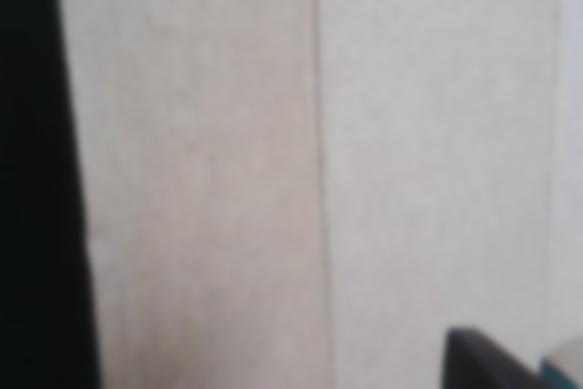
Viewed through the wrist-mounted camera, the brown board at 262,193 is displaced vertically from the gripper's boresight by two centimetres up.
